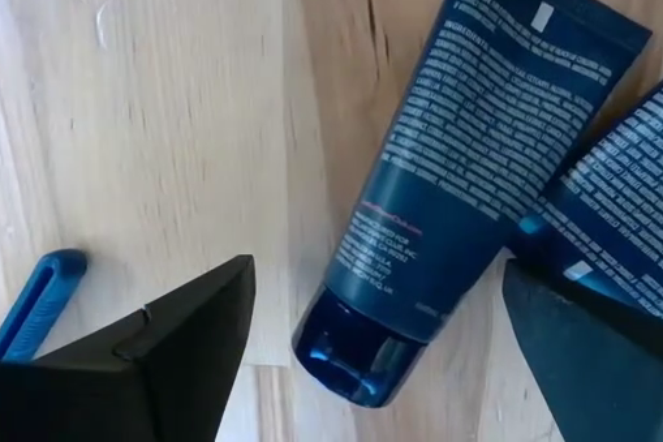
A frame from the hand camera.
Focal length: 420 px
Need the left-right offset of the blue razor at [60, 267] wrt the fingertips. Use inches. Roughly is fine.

4in to the left to line up with the blue razor at [60, 267].

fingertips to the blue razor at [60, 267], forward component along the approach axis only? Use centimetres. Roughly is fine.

1cm or so.

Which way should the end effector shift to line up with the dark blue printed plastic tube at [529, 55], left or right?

right

